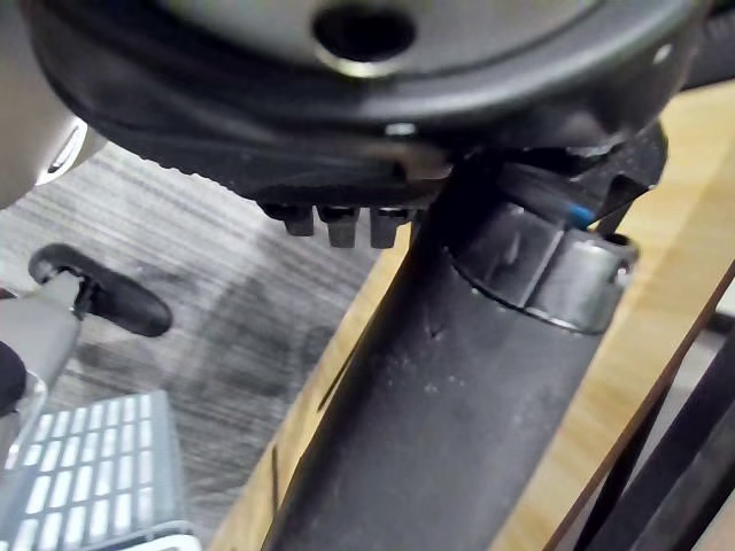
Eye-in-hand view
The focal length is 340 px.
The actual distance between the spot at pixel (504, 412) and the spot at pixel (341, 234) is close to 3.3 in.
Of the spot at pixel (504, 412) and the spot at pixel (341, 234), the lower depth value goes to the spot at pixel (504, 412).
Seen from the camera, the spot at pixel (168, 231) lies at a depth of 23.9 in.
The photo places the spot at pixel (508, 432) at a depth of 2.4 in.
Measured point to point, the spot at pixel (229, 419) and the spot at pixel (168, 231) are 16.9 in apart.
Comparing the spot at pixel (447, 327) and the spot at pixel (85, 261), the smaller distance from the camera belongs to the spot at pixel (447, 327).
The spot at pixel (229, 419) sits 30.6 in from the camera.
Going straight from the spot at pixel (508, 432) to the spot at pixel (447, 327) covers 0.8 in.
